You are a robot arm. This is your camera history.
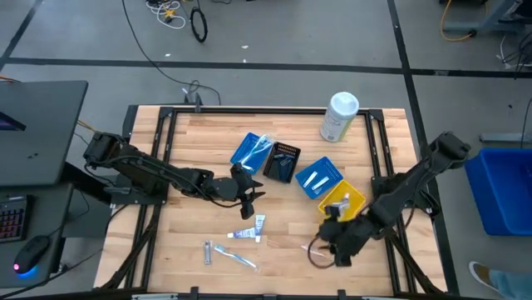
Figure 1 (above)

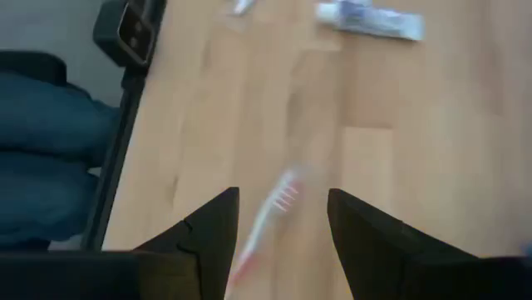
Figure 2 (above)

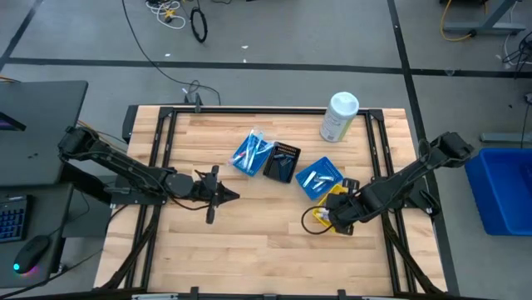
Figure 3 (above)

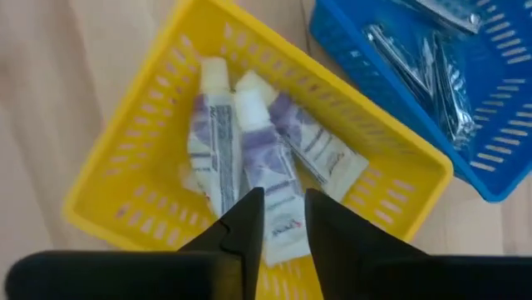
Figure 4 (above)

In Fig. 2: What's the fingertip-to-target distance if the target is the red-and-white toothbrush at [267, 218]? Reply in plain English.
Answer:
12.0 cm from the fingertips.
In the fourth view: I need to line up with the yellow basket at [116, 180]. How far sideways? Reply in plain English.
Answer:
I'd say 8.0 cm to the left.
